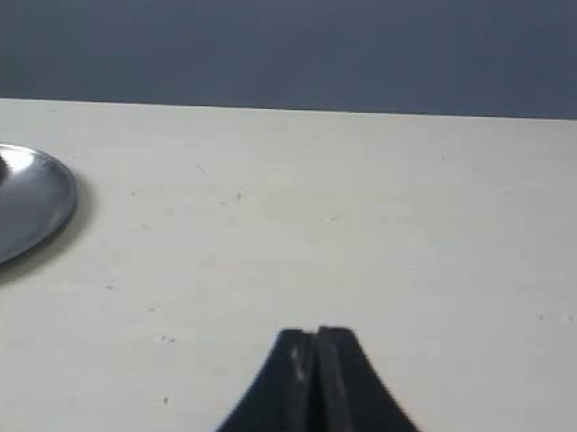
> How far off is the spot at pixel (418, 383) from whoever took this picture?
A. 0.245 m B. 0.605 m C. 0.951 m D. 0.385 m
D. 0.385 m
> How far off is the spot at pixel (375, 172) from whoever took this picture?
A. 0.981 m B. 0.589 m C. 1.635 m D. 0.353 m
B. 0.589 m
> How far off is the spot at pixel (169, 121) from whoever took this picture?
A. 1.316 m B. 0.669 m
B. 0.669 m
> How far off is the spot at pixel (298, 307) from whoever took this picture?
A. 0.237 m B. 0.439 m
B. 0.439 m
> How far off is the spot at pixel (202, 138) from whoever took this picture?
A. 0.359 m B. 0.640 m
B. 0.640 m
